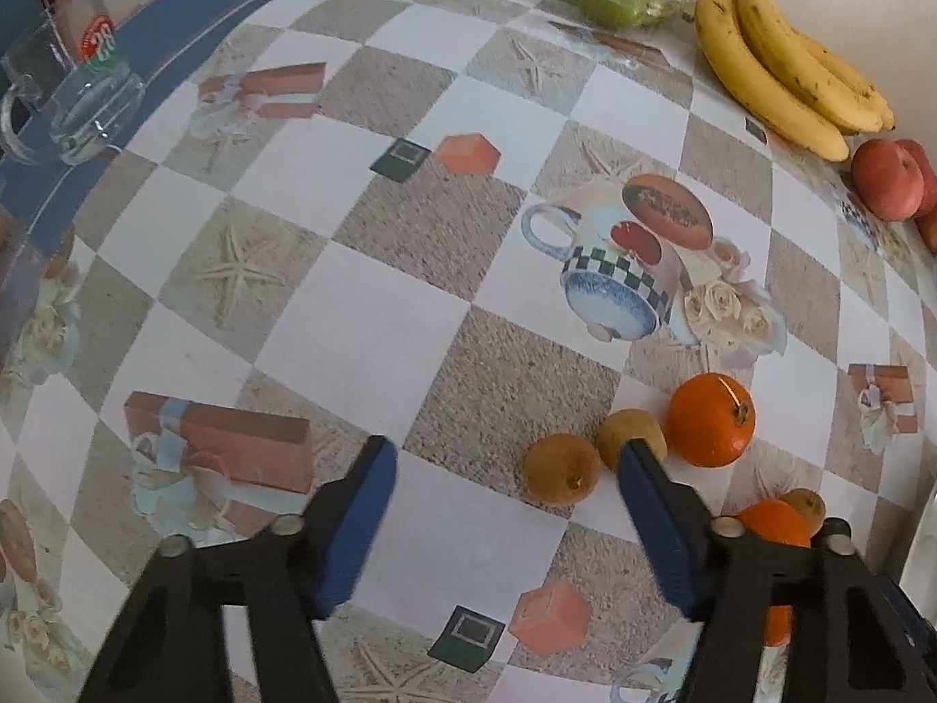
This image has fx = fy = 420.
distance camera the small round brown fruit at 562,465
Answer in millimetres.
127 mm
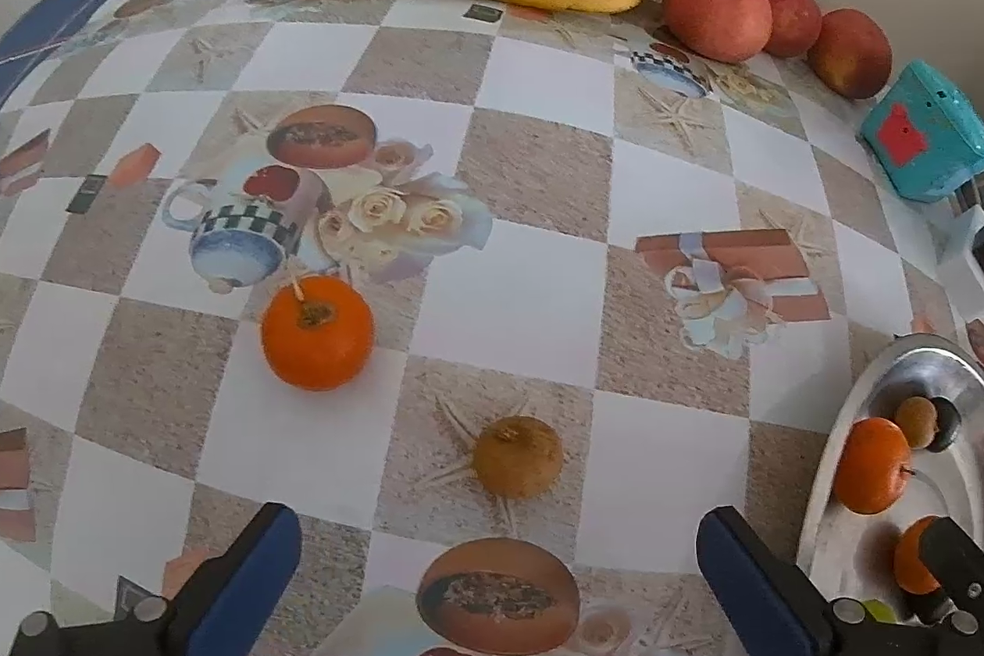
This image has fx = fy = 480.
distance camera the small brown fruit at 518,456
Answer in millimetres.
135 mm
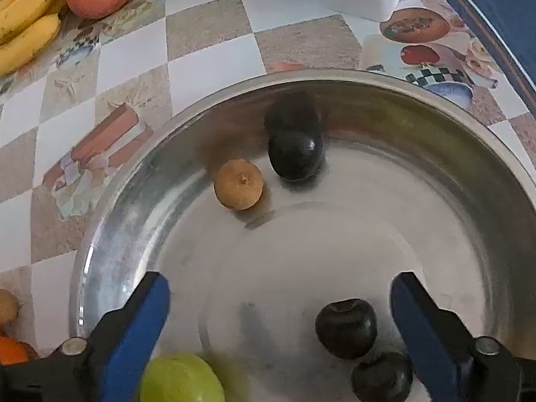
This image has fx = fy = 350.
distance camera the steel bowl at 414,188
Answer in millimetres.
166 mm
